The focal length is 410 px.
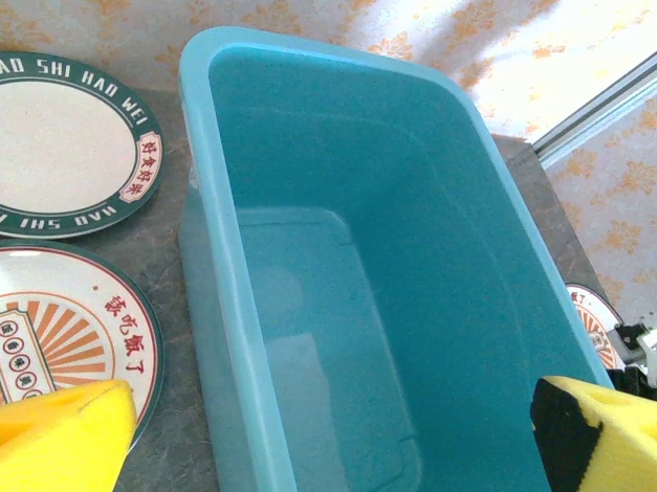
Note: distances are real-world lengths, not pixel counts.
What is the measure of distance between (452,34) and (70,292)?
1.509ft

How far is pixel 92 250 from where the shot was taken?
32.4 centimetres

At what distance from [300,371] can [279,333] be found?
37 millimetres

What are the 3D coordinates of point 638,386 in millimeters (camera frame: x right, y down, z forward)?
(285, 130, 377)

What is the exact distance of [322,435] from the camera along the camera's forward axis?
0.34 meters

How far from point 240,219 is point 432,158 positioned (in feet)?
0.60

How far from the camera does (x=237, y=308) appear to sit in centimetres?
16.4

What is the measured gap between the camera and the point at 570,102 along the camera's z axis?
658mm

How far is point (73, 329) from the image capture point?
0.29m

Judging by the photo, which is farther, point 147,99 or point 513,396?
point 147,99

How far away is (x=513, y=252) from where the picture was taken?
292 mm

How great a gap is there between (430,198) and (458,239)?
4.3 centimetres

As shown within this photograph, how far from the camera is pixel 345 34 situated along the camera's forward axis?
42.8 cm

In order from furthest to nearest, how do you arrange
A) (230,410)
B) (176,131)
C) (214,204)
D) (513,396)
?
(176,131)
(513,396)
(230,410)
(214,204)

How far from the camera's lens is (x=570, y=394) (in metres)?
0.08

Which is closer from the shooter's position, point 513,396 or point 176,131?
point 513,396

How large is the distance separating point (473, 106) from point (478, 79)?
273 millimetres

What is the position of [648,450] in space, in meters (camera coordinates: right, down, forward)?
(0.047, 0.030, 0.061)

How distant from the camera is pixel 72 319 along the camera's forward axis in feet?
0.97

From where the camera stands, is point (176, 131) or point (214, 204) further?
point (176, 131)

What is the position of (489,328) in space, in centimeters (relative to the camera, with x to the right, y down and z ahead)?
(12.1, 6.2, 30.8)

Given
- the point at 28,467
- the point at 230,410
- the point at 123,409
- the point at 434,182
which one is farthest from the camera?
the point at 434,182

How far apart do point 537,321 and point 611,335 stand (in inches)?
9.34
